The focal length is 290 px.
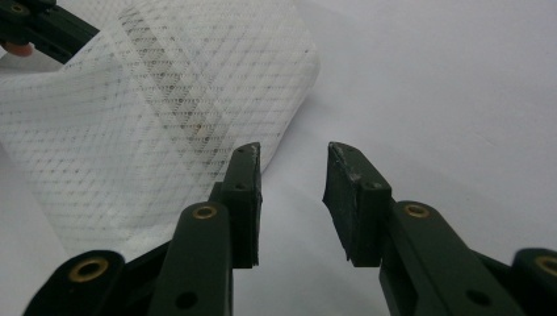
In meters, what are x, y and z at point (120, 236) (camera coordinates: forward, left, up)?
(0.164, 0.091, -0.045)

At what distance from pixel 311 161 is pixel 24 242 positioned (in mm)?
190

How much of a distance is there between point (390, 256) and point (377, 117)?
107mm

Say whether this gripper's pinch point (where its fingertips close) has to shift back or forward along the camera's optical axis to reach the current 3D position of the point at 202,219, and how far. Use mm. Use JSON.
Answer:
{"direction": "back", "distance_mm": 44}

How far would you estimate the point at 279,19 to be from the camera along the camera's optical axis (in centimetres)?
17.8

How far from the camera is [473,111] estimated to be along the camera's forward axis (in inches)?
5.92

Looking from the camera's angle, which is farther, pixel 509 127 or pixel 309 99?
pixel 309 99

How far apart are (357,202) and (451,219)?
0.265ft

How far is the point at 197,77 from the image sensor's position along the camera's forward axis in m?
0.164

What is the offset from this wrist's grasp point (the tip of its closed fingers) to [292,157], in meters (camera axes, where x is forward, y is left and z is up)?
(0.051, 0.001, 0.007)

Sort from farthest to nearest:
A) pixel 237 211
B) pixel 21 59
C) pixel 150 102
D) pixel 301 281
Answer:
pixel 21 59 > pixel 150 102 > pixel 301 281 > pixel 237 211

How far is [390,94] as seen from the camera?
16.7cm

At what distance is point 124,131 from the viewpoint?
166 millimetres

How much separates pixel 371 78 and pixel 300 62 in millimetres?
45

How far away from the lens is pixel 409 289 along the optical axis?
6.4 centimetres

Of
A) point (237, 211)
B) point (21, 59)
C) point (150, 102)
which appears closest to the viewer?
point (237, 211)

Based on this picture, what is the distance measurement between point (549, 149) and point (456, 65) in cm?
6.4

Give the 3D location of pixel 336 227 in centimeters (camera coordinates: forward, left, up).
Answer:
(9.0, -1.9, -2.2)

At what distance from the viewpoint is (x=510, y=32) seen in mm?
167

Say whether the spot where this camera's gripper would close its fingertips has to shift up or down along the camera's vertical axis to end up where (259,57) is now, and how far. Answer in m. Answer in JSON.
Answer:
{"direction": "up", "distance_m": 0.067}

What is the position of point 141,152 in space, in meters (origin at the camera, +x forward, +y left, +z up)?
(0.165, 0.079, 0.003)

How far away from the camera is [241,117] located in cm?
17.0

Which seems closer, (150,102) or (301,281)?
(301,281)

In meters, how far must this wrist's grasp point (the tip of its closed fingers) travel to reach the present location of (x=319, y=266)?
0.050

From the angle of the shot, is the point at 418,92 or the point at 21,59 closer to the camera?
the point at 418,92

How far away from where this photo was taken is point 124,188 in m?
0.169
